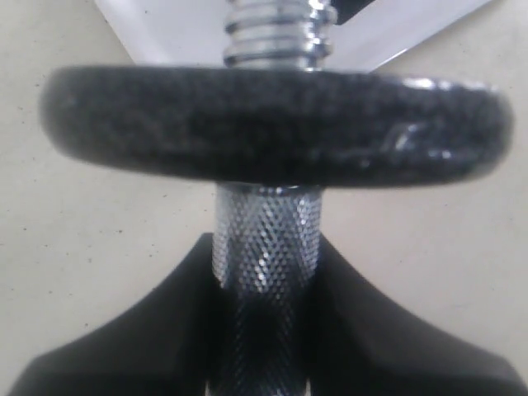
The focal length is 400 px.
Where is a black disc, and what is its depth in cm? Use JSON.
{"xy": [266, 127], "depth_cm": 7.1}
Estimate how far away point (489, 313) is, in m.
0.21
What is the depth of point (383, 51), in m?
0.26
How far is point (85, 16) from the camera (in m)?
0.25
